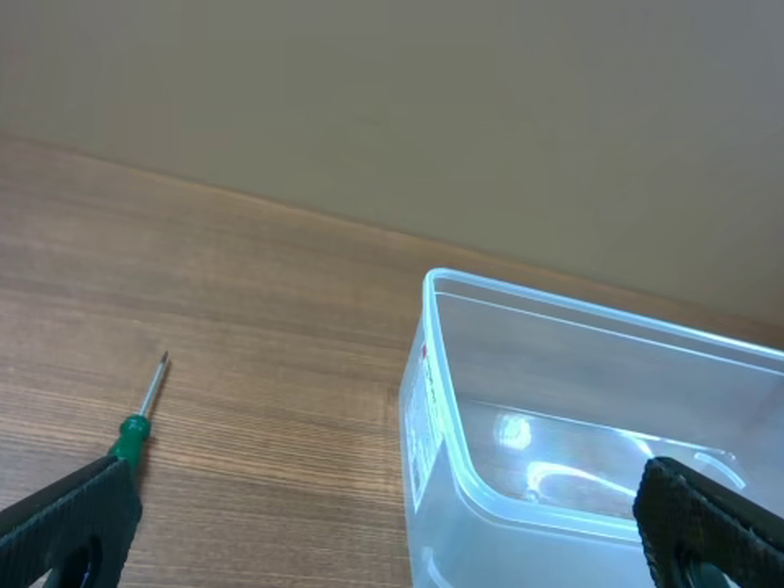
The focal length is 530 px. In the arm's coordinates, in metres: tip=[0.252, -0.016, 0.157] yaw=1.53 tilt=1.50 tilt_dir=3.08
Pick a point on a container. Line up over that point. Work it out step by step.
Container: pixel (559, 386)
Spot straight below the gripper: below the picture
Gap right in the picture ~ 0.167 m
Gap up in the picture ~ 0.233 m
Picture right, in the arm's axes = (cos(yaw), sin(yaw)) = (cos(1.53), sin(1.53)) = (0.041, 0.999)
Picture up, in the arm's axes = (-sin(yaw), cos(yaw)) = (-0.999, 0.041)
Move = gap right * picture right + gap up * picture up = 0.167 * (0.041, 0.999) + 0.233 * (-0.999, 0.041) = (-0.226, 0.176) m
New position = tip + move = (0.252, -0.016) + (-0.226, 0.176) = (0.026, 0.160) m
Length of the move = sqrt((-0.226)**2 + 0.176**2) = 0.286 m
Lined up before the move (within 0.02 m)? 0.286 >= 0.02, so no
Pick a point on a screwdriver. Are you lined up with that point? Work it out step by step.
Screwdriver: pixel (134, 432)
Spot straight below the gripper: below the picture
Gap right in the picture ~ -0.093 m
Gap up in the picture ~ 0.135 m
Picture right, in the arm's axes = (cos(yaw), sin(yaw)) = (cos(1.53), sin(1.53)) = (0.041, 0.999)
Picture up, in the arm's axes = (-sin(yaw), cos(yaw)) = (-0.999, 0.041)
Move = gap right * picture right + gap up * picture up = -0.093 * (0.041, 0.999) + 0.135 * (-0.999, 0.041) = (-0.139, -0.087) m
New position = tip + move = (0.252, -0.016) + (-0.139, -0.087) = (0.113, -0.103) m
Length of the move = sqrt((-0.139)**2 + (-0.087)**2) = 0.164 m
Lined up (within 0.02 m)? 0.164 >= 0.02, so no
